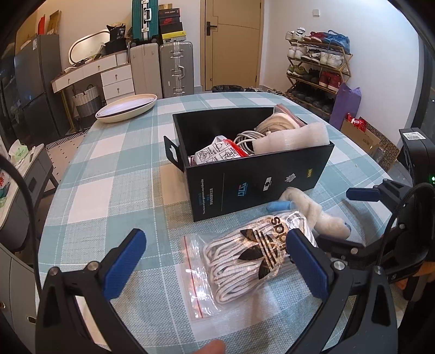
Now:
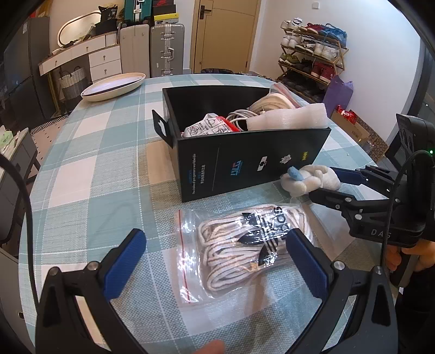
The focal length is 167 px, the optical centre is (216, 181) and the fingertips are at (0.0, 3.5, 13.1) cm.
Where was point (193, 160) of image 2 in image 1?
[201, 185]
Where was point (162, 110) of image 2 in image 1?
[173, 134]
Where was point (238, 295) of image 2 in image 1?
[242, 306]
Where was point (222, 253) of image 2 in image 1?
[225, 271]
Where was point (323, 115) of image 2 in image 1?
[324, 133]
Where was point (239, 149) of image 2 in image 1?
[244, 172]
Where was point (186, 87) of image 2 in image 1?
[194, 112]
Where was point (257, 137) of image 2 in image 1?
[260, 160]
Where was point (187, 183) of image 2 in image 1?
[197, 204]
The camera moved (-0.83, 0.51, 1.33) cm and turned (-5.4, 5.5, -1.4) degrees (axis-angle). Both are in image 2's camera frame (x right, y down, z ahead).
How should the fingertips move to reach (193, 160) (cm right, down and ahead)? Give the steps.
In image 1: (201, 185)
Lens distortion: small
Without the rotation = (201, 185) rotated by (5.4, -5.5, 1.4) degrees = (185, 169)
Shift in y = 169 - 160 = 9 px, too small to triangulate
Estimated depth ≈ 12.3 cm
Right of the camera = (x - centre x) · depth / focal length = (193 - 216) · 12.3 / 167 = -1.7 cm
Down from the camera = (y - centre y) · depth / focal length = (160 - 181) · 12.3 / 167 = -1.5 cm
Offset = (right, down, depth) - fingertips = (-1.7, -1.5, 12.3) - (0.0, 3.5, 13.1) = (-1.7, -5.0, -0.8) cm
Between the fingers? no
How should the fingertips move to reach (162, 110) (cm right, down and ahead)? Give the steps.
In image 1: (173, 134)
Lens distortion: too large to triangulate
Estimated depth ≈ 28.3 cm
Right of the camera ≈ -10.2 cm
Down from the camera ≈ -13.2 cm
Offset = (right, down, depth) - fingertips = (-10.2, -13.2, 28.3) - (0.0, 3.5, 13.1) = (-10.2, -16.7, 15.2) cm
Between the fingers? no
